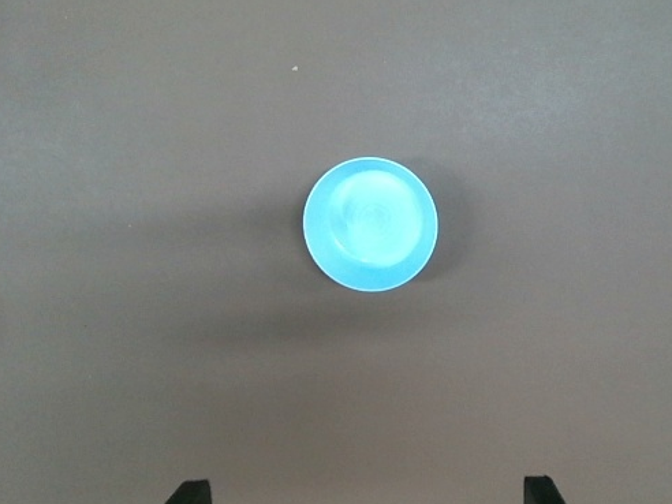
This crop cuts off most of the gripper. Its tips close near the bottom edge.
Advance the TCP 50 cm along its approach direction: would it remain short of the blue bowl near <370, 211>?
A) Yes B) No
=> B
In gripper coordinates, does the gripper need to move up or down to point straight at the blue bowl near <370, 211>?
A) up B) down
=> A
